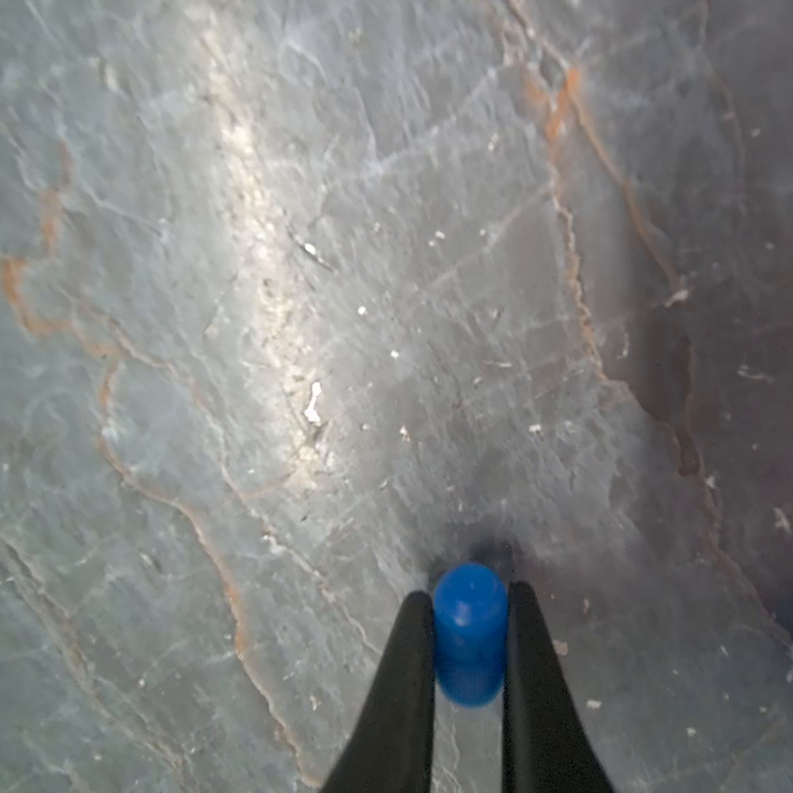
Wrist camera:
Prompt: How much lateral travel brings the tool tip in line with the blue stopper at (470, 637)?
Response: right: 0.2 cm

